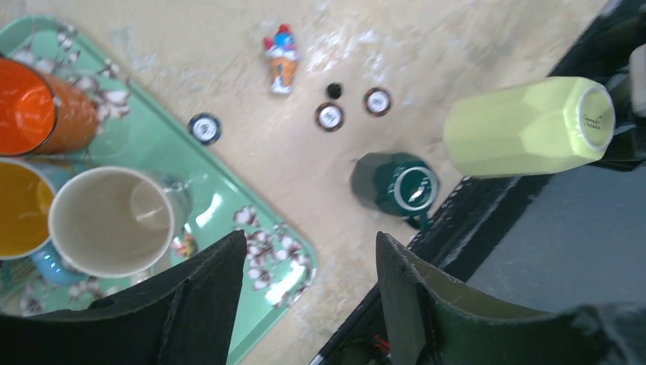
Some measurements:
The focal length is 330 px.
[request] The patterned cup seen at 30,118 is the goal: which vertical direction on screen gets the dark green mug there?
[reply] up
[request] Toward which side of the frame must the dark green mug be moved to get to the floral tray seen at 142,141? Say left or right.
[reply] left
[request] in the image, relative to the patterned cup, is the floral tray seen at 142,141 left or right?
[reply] right
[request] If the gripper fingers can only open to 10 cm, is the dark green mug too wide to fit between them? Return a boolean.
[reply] false
